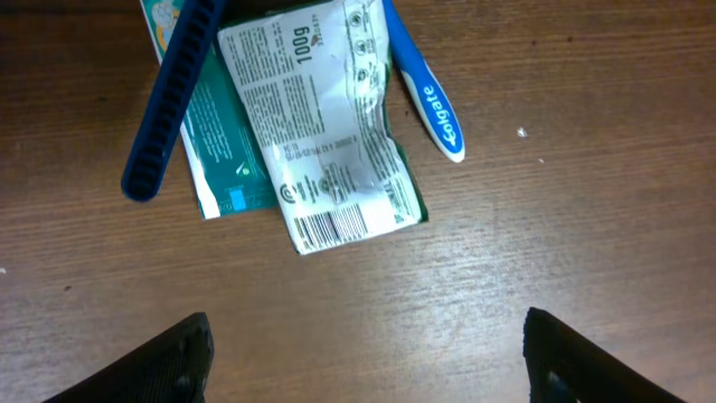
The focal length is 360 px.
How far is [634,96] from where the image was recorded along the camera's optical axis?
0.175 m

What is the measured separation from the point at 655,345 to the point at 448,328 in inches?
5.68

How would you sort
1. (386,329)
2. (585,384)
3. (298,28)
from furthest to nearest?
(386,329), (298,28), (585,384)

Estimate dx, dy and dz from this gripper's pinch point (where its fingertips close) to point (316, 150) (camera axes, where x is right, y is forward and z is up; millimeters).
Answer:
(-13, 27, 51)

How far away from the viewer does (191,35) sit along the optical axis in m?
0.112

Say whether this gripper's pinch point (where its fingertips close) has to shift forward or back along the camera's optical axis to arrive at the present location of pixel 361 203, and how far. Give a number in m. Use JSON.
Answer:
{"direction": "forward", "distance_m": 0.035}

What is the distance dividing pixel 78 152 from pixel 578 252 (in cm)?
24.2

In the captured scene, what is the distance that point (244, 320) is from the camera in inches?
6.85

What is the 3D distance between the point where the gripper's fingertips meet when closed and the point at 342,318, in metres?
0.092

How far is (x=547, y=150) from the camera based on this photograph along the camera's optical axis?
176mm

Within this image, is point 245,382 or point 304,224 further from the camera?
point 245,382

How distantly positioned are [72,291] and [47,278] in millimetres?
11

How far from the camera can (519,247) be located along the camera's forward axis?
7.43 inches

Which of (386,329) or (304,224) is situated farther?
(386,329)

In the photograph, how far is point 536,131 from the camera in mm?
172

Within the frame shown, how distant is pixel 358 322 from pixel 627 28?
18.9cm

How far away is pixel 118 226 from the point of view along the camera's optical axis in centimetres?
15.2

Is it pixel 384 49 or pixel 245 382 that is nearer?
pixel 384 49

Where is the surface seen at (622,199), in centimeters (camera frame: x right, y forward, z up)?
(14.3, 19.2, 0.0)

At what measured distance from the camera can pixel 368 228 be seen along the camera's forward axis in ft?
0.443

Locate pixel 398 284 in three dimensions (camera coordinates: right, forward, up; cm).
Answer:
(2.2, 18.3, -4.3)

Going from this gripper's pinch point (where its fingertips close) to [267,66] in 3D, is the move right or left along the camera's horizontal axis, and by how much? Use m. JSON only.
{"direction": "left", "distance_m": 0.027}

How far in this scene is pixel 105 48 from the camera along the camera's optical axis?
13.4cm

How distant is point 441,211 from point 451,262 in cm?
2.9

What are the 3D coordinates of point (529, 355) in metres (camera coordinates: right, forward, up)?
(0.045, 0.092, -0.040)

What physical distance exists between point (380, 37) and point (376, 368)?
16.3 cm

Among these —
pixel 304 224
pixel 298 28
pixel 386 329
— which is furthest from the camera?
pixel 386 329
